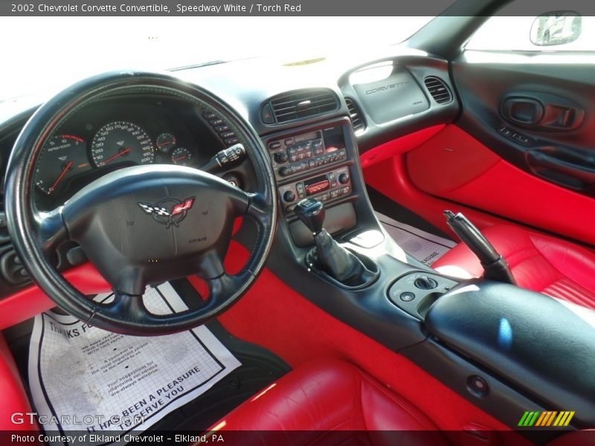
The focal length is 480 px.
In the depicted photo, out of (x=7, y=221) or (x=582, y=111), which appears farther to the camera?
(x=582, y=111)

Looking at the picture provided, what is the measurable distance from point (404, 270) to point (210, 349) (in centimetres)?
74

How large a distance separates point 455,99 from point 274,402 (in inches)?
57.1

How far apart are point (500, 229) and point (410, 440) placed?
1.02 metres

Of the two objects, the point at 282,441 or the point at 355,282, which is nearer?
the point at 282,441

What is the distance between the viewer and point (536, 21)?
1.77 meters

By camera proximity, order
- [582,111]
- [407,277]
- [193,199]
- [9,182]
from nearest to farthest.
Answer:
[9,182] < [193,199] < [407,277] < [582,111]

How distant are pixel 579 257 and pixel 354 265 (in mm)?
851

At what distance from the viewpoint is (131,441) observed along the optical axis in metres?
1.33

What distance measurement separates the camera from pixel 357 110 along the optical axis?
168cm

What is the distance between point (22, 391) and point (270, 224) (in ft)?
2.94

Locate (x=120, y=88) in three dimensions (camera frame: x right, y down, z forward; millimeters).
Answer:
(-301, -228, 812)

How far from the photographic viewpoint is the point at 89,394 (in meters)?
1.42

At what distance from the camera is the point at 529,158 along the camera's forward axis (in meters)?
1.82

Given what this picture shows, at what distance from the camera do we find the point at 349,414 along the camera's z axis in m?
1.07

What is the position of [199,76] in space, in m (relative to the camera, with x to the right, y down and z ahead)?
(-0.28, -0.42, 1.37)

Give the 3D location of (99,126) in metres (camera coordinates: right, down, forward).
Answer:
(-0.46, -0.23, 1.12)

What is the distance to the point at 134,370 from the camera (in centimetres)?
151

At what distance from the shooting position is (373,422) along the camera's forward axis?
104 centimetres

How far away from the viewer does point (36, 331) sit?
1.54 metres

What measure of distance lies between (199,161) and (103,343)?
73cm

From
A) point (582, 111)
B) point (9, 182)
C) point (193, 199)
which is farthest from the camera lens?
point (582, 111)

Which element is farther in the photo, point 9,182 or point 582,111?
point 582,111
